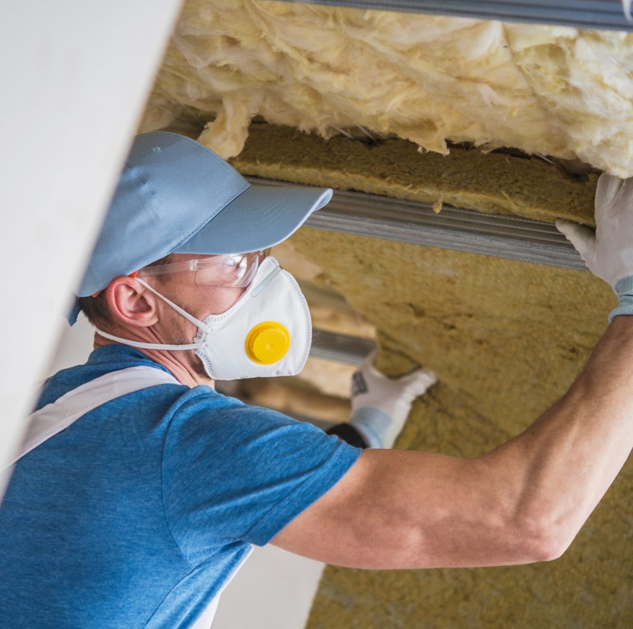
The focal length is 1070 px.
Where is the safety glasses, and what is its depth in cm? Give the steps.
Pixel: (214, 269)
Edge pixels: (136, 274), (258, 267)
Apparent size = √((258 - 136)² + (274 - 267)²) = 122 px
True size ≈ 13.0 cm
Distance from the camera = focal length × true size / apparent size = 1070 × 13.0 / 122 = 114.0 cm
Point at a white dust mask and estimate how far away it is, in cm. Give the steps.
Pixel: (248, 330)
Edge pixels: (102, 335), (310, 316)
Apparent size = √((310 - 102)² + (335 - 316)²) = 209 px
True size ≈ 22.6 cm
Distance from the camera = focal length × true size / apparent size = 1070 × 22.6 / 209 = 115.7 cm
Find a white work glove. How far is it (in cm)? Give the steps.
Pixel: (384, 401)
Edge pixels: (362, 436), (416, 369)
Apparent size = √((416 - 362)² + (436 - 369)²) = 86 px
True size ≈ 13.6 cm
Distance from the camera = focal length × true size / apparent size = 1070 × 13.6 / 86 = 169.2 cm
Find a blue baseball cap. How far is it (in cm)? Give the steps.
Pixel: (187, 209)
Edge pixels: (102, 228), (330, 188)
Apparent size = √((330 - 102)² + (228 - 188)²) = 231 px
True size ≈ 24.6 cm
Distance from the camera = focal length × true size / apparent size = 1070 × 24.6 / 231 = 113.9 cm
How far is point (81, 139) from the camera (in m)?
0.75
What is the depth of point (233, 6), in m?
1.08
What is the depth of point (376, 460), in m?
1.01
